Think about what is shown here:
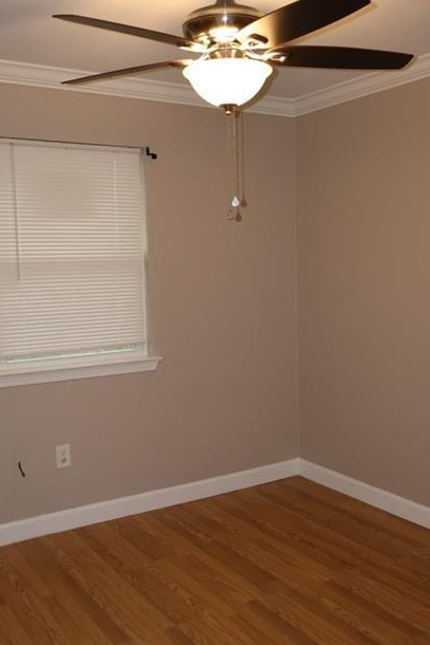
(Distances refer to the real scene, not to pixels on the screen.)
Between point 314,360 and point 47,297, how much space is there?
1768 mm

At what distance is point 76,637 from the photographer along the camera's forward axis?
8.59 ft

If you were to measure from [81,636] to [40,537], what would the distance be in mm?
995

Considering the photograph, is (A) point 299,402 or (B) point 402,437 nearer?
(B) point 402,437

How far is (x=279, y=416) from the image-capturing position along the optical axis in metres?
4.38

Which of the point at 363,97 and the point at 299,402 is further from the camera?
the point at 299,402

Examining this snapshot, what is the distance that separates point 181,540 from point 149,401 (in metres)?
0.82

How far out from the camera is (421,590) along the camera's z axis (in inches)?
115

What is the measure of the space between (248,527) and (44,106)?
8.21 ft

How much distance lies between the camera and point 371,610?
9.14 ft

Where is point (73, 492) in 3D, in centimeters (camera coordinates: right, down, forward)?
(-79, 94, 366)

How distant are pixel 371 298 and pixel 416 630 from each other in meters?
1.82

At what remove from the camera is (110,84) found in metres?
3.58

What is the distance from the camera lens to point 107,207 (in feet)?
12.1

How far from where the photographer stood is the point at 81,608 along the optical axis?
283 cm

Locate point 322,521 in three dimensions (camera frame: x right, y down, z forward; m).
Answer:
(0.60, 1.11, 3.70)

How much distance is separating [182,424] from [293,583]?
1251 mm

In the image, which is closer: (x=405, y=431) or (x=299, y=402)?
(x=405, y=431)

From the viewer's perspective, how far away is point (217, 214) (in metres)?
4.03

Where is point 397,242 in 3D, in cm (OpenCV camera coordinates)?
(100, -44, 364)

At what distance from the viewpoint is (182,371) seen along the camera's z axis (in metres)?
3.97
